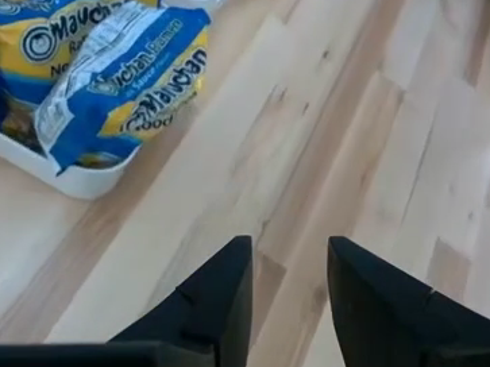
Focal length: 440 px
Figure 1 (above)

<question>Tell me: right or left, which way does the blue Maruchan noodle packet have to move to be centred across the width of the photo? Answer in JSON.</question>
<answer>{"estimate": "right"}</answer>
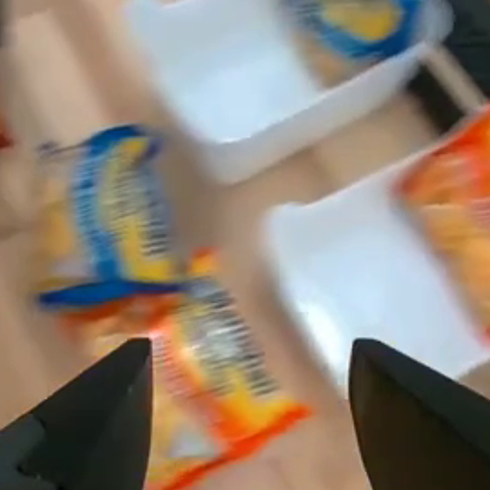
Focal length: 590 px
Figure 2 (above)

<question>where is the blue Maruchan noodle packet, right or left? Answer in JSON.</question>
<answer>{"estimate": "left"}</answer>
